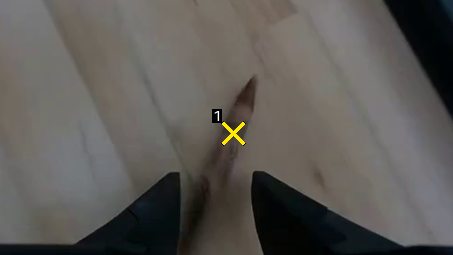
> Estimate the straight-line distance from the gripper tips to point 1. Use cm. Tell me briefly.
Approximately 2.1cm.
